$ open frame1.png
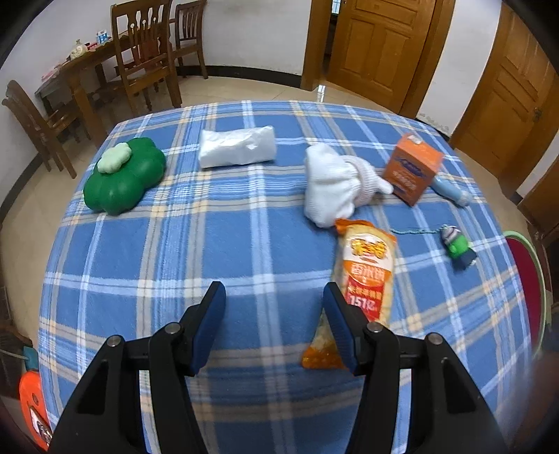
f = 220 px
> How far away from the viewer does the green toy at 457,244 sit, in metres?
around 0.143 metres
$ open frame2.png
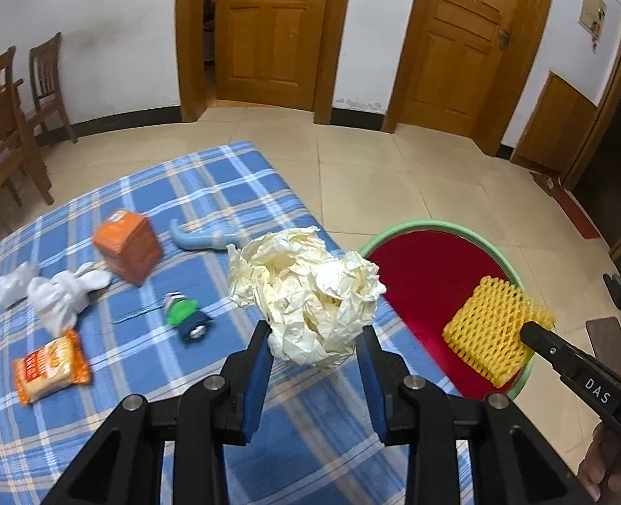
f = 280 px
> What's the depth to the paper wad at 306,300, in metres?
around 0.103 metres
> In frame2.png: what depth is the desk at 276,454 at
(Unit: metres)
around 0.152 metres
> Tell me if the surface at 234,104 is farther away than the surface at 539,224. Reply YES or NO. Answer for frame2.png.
YES
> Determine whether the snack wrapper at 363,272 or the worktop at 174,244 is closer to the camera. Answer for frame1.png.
the snack wrapper
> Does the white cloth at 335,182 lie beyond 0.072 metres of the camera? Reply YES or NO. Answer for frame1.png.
YES
